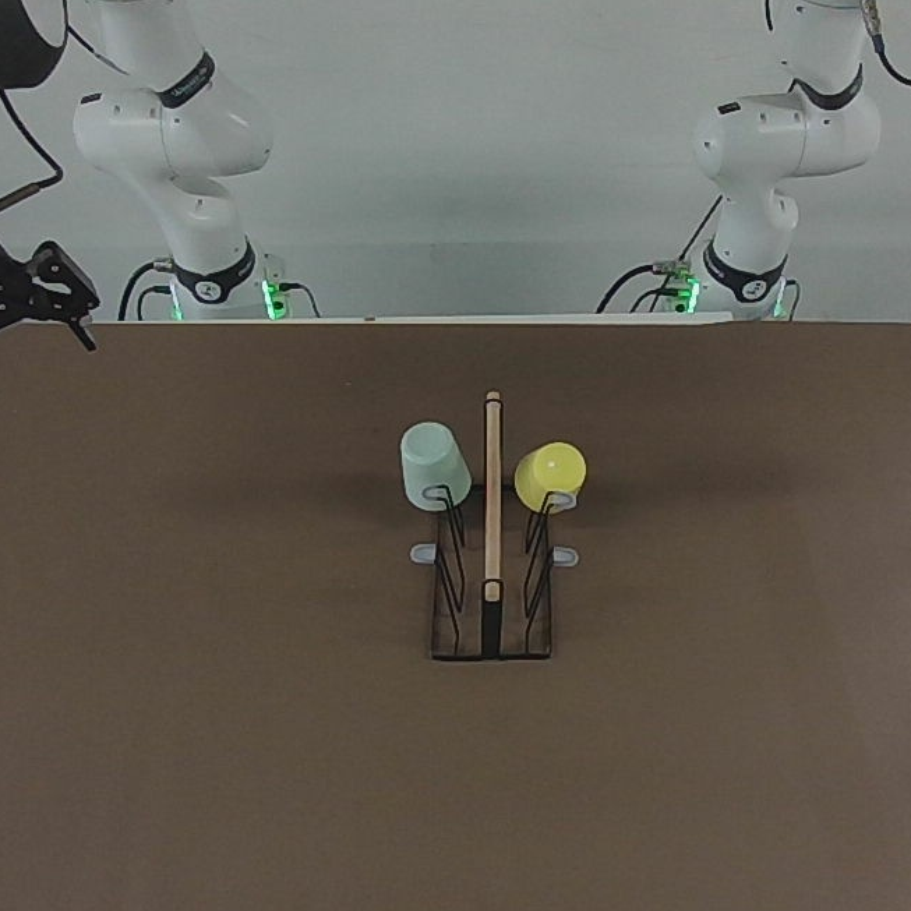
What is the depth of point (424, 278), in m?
1.964
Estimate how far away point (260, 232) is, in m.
1.843
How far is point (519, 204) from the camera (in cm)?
183.1
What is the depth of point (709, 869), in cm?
82.3
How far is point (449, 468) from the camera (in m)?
0.927
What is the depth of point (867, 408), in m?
1.166
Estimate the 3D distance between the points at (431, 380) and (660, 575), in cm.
41.4
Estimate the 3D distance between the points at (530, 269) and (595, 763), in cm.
133.5
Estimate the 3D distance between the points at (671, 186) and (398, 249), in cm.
60.4
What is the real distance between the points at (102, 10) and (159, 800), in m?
0.857
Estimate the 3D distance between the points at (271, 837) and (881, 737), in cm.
63.0
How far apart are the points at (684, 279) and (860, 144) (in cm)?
35.6
